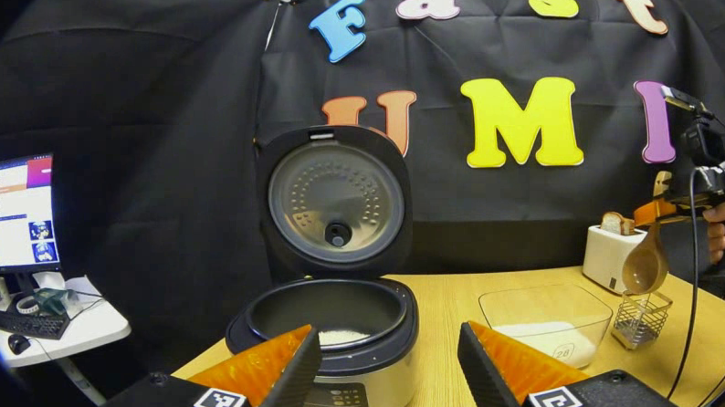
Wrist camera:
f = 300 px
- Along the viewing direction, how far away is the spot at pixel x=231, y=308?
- 89.7 centimeters.
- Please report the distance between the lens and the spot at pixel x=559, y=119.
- 61.9 centimeters.
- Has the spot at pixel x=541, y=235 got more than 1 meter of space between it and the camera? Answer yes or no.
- No.
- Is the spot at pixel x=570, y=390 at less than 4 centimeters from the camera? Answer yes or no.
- No.
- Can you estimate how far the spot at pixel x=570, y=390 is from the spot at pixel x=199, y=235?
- 99.2 centimeters.
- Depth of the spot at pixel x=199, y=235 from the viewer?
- 84.2 centimeters.
